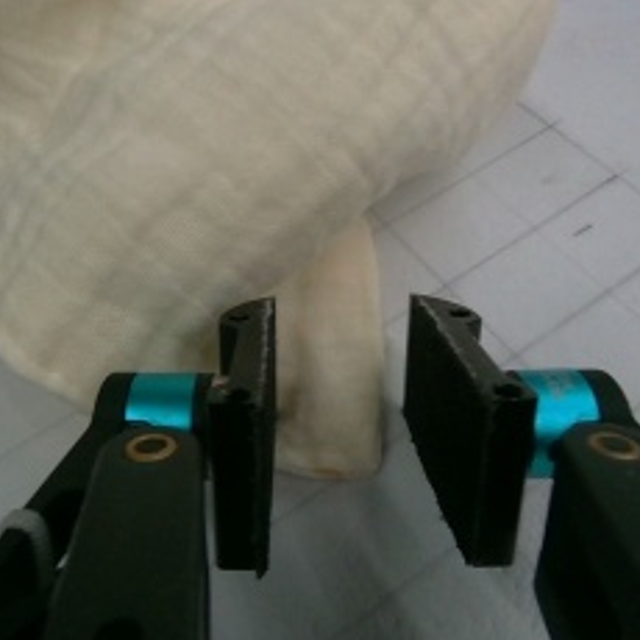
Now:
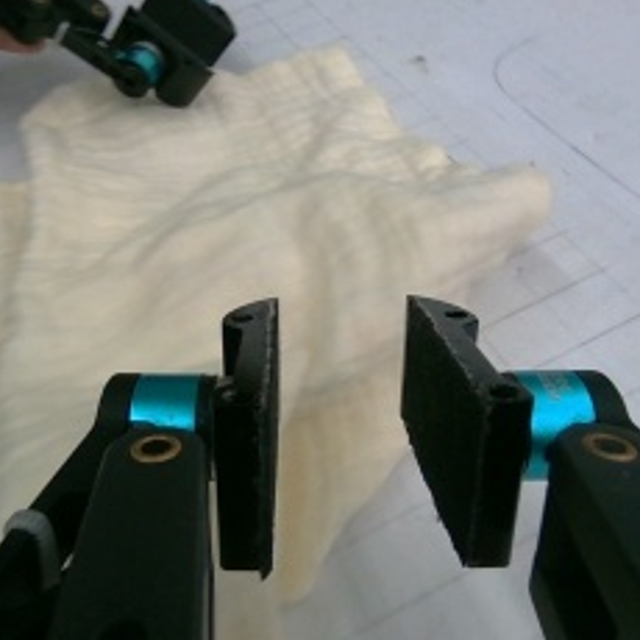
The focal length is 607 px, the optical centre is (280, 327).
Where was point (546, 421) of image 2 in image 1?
on the gripper
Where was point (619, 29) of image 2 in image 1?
out of view
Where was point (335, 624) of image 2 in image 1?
[49, 405]
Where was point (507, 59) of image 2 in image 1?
out of view
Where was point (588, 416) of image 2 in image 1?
on the gripper
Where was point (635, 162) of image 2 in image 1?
out of view
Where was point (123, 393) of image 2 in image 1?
on the gripper
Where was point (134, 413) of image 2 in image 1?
on the gripper
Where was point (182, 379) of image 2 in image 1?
on the gripper
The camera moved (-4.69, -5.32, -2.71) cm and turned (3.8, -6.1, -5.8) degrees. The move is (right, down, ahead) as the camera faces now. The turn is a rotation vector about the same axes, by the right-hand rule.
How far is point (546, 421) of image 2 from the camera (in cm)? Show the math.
Match in image 1: it moves with the camera, so can't triangulate
Estimated depth ≈ 7.5 cm
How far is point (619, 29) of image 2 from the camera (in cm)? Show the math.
Match in image 1: out of view, so can't triangulate
Estimated depth ≈ 26.9 cm
